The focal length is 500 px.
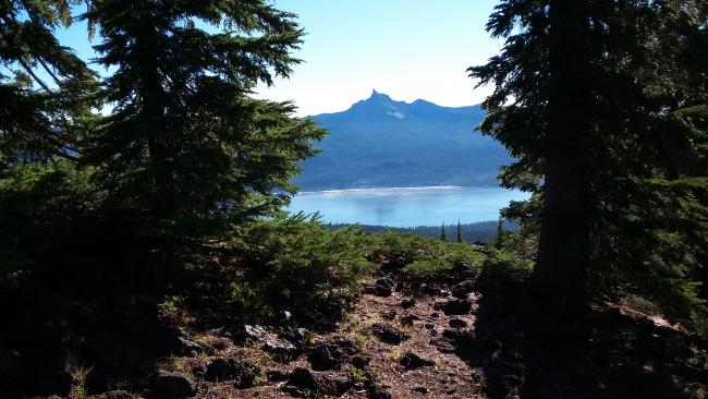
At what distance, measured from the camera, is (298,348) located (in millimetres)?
6230

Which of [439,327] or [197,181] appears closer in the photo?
[197,181]

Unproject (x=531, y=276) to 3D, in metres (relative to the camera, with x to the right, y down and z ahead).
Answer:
(3.59, 1.56, 10.05)

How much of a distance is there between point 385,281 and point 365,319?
224cm

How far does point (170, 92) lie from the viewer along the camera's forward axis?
280 inches

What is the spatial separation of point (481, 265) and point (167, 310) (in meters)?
7.07

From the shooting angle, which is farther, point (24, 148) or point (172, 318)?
point (24, 148)

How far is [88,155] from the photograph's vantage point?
23.6 feet

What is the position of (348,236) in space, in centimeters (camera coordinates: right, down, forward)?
(-11, 67, 910)

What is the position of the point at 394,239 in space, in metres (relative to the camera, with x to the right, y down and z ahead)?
(1.06, 1.03, 12.85)

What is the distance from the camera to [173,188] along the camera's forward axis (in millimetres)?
6895

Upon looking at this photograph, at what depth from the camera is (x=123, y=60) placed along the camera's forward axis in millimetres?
7113

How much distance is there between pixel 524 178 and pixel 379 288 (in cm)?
433

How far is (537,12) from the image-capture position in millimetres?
9219

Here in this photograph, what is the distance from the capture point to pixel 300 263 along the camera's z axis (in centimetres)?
726

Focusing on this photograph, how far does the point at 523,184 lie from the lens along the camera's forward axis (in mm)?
11336

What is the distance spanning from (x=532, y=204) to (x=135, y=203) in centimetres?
781

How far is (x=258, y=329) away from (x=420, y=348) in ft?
7.58

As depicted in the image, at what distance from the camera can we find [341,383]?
5.54 metres

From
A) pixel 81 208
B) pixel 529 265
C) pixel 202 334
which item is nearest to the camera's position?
pixel 202 334

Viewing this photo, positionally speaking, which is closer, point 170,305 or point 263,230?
point 170,305

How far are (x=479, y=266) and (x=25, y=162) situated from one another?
8.99 metres

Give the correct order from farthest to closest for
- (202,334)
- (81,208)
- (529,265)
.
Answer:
1. (529,265)
2. (81,208)
3. (202,334)
